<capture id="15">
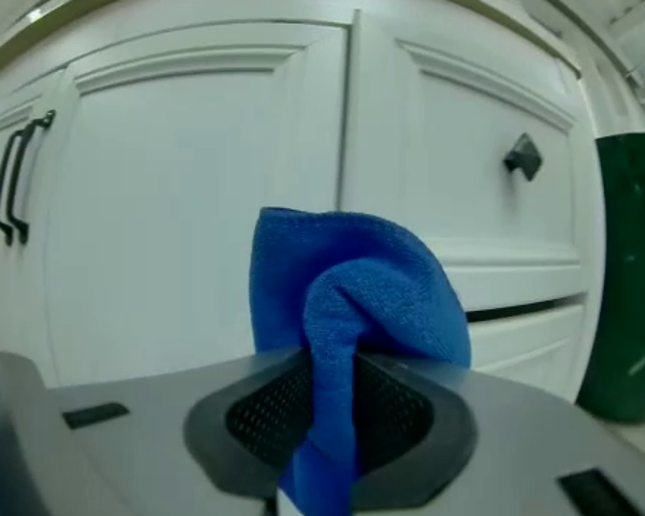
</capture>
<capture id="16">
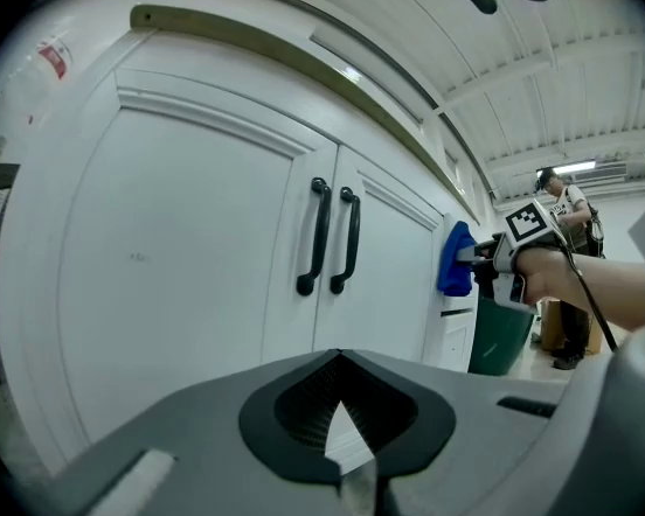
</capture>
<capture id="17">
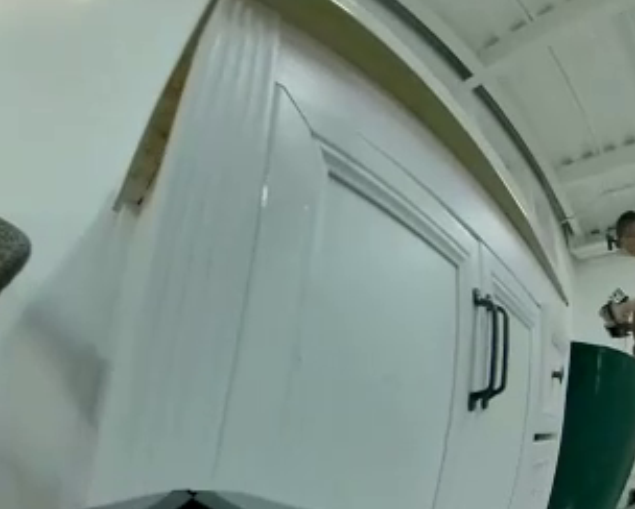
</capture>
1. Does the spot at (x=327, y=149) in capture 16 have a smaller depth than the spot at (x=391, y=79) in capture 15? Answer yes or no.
no
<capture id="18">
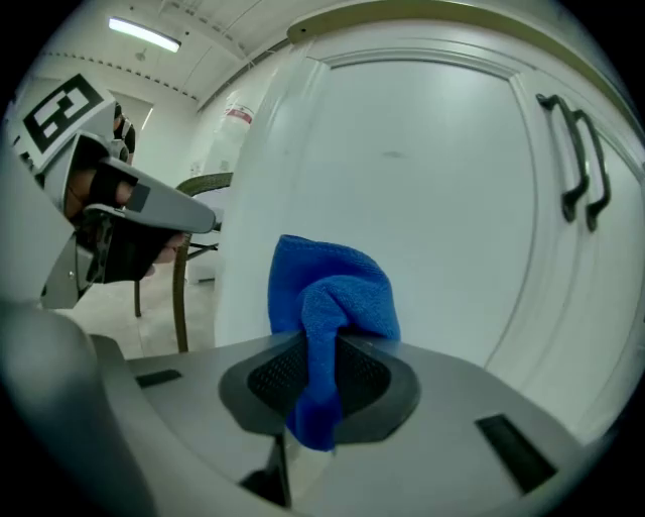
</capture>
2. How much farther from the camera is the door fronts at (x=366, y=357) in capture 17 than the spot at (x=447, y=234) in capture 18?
0.14 m
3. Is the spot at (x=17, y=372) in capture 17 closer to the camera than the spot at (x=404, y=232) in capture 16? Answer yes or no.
no
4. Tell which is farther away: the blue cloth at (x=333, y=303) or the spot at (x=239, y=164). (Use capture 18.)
the spot at (x=239, y=164)
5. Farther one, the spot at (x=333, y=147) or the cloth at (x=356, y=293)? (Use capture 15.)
the spot at (x=333, y=147)
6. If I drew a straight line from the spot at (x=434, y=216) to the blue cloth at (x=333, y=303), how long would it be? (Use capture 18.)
0.09 m
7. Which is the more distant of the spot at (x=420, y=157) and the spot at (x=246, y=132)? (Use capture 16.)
the spot at (x=420, y=157)
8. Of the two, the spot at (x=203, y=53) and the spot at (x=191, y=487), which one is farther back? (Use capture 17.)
the spot at (x=203, y=53)
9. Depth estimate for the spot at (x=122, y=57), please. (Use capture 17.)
0.72 m
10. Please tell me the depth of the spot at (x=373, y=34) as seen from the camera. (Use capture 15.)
0.11 m
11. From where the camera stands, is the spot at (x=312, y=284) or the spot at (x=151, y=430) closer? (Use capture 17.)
the spot at (x=151, y=430)
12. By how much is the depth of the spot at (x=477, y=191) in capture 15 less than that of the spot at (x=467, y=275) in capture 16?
0.14 m
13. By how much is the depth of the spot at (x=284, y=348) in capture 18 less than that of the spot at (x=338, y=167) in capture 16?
0.13 m
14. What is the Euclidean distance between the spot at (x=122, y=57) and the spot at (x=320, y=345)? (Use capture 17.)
0.95 m
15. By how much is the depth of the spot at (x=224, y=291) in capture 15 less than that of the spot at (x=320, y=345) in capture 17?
0.06 m
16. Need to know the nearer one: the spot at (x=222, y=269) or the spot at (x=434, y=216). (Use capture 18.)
the spot at (x=434, y=216)
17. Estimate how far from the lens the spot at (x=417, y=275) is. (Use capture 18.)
0.09 m
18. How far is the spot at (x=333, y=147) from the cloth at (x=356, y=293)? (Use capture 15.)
0.09 m
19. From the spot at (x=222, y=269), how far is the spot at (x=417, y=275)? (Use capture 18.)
0.21 m
